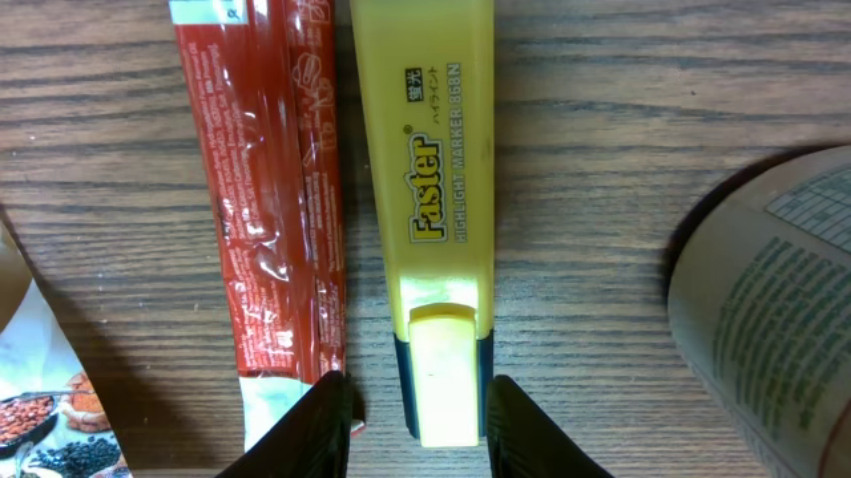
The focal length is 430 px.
**Using the camera on my hand, how far up or down is the yellow highlighter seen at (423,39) from where I point? A rough figure will do.**
0.07 m up.

**Robot, how far forward along the approach axis is the yellow highlighter from your fingertips? A rough figure will do.**
0.01 m.

